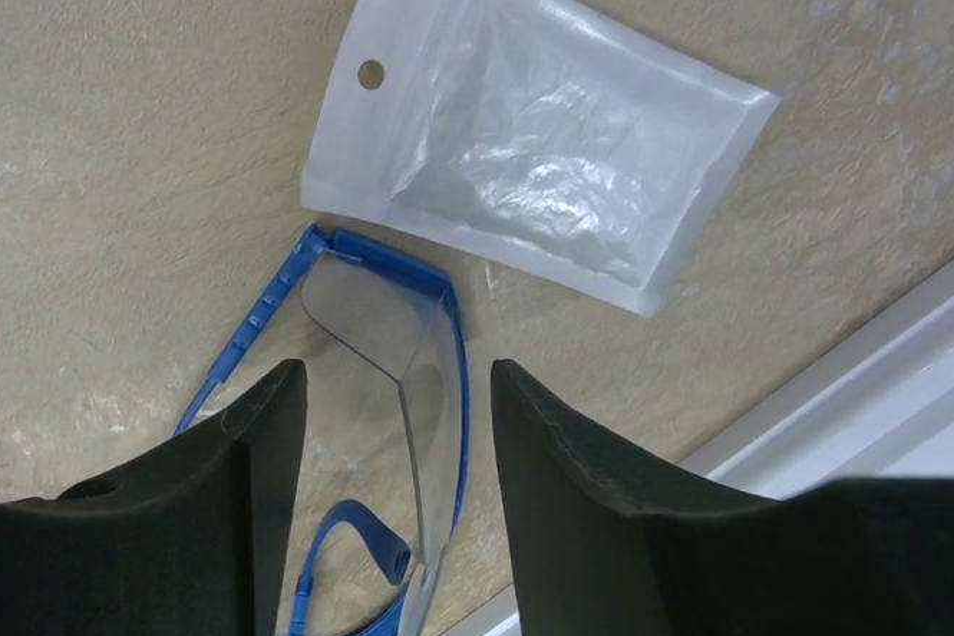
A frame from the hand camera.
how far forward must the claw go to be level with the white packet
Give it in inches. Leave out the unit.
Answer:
1.4
